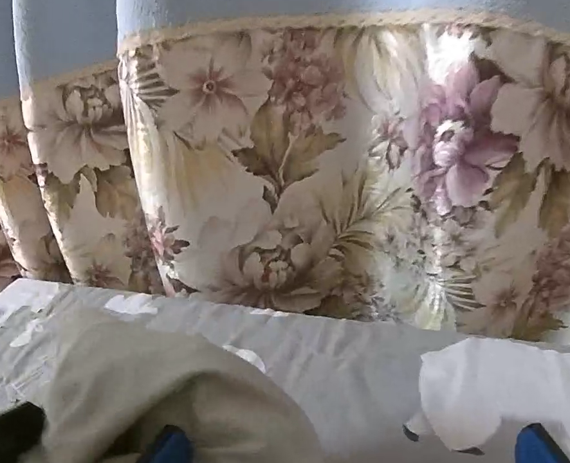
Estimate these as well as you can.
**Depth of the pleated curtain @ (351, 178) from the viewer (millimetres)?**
388

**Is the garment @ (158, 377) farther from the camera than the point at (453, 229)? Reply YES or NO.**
NO

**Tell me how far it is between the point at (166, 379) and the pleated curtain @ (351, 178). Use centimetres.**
30.8

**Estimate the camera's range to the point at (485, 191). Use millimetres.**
279

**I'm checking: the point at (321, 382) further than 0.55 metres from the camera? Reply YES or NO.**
NO

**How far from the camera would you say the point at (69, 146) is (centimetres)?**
40.5

